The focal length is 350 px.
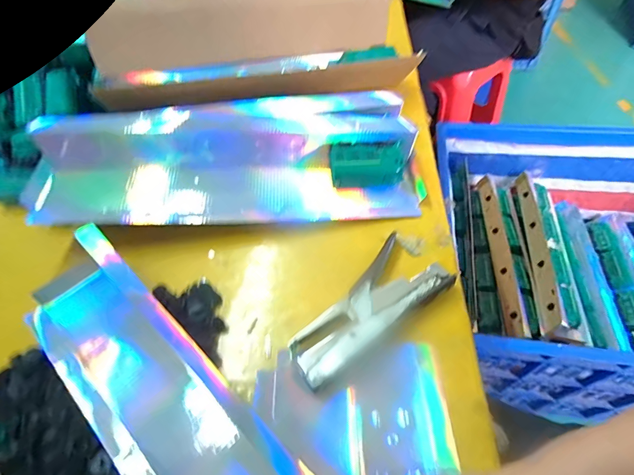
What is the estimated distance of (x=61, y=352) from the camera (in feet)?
1.140

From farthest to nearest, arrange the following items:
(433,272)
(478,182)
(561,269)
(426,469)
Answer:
(478,182) > (561,269) > (433,272) > (426,469)

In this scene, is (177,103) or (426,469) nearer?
(426,469)

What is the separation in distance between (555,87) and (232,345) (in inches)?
90.15

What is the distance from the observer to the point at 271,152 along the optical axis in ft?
1.550

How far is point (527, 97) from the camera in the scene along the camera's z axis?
202.1 centimetres

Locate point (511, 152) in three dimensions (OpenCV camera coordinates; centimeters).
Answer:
(53.9, -23.7, 97.8)

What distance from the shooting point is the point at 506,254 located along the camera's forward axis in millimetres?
869

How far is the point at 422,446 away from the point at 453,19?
3.344 feet

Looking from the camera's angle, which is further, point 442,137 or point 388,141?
point 442,137

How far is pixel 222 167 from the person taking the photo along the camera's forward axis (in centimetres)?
46.9

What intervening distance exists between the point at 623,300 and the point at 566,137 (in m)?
0.452

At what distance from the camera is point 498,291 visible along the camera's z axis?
877 mm

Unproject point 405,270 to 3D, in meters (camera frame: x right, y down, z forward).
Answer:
(0.098, 0.037, 0.390)

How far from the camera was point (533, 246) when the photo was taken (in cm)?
89.4

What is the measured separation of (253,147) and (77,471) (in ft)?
1.250

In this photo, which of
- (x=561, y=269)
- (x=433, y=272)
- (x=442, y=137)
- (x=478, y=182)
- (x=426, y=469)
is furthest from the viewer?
(x=478, y=182)

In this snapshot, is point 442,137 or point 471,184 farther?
point 471,184

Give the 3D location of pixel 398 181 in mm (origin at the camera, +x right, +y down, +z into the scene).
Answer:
(104, -70, 446)

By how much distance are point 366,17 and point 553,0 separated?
5.136ft

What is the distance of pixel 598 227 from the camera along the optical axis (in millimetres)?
1051

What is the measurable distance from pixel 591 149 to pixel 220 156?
98.7cm

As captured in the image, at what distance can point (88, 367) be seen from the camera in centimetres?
33.9
